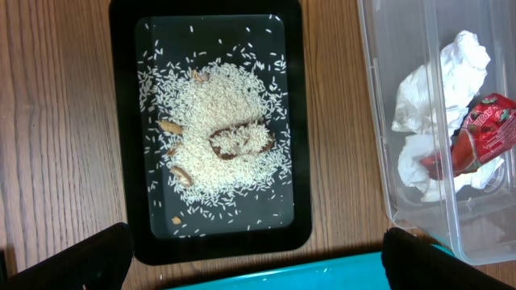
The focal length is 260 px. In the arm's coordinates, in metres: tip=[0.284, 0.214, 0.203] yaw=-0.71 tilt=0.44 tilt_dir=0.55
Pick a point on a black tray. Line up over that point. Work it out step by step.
Black tray: at (153, 20)
Spot straight below the gripper: (232, 169)
Offset right in the picture: about -0.086 m
Offset up in the picture: about 0.163 m
Picture right, in the arm's axes = (cos(yaw), sin(yaw)) = (cos(-0.71), sin(-0.71)) = (0.758, -0.652)
Picture up, in the arm's axes = (-sin(yaw), cos(yaw)) = (0.652, 0.758)
Move = offset right * picture right + offset up * picture up = -0.086 * (0.758, -0.652) + 0.163 * (0.652, 0.758) = (0.041, 0.180) m
Target = tip + move = (0.284, 0.214) + (0.041, 0.180) = (0.325, 0.394) m
Length of the move = sqrt(0.041^2 + 0.180^2) = 0.185 m
Already lined up (within 0.02 m)? 0.185 >= 0.02, so no
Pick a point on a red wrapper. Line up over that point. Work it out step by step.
Red wrapper: at (486, 139)
Spot straight below the gripper: (232, 169)
Offset right in the picture: about 0.292 m
Offset up in the picture: about 0.036 m
Picture right, in the arm's axes = (cos(yaw), sin(yaw)) = (cos(-0.71), sin(-0.71)) = (0.758, -0.652)
Picture up, in the arm's axes = (-sin(yaw), cos(yaw)) = (0.652, 0.758)
Move = offset right * picture right + offset up * picture up = 0.292 * (0.758, -0.652) + 0.036 * (0.652, 0.758) = (0.245, -0.163) m
Target = tip + move = (0.284, 0.214) + (0.245, -0.163) = (0.529, 0.051) m
Length of the move = sqrt(0.245^2 + (-0.163)^2) = 0.294 m
Already lined up (within 0.02 m)? 0.294 >= 0.02, so no
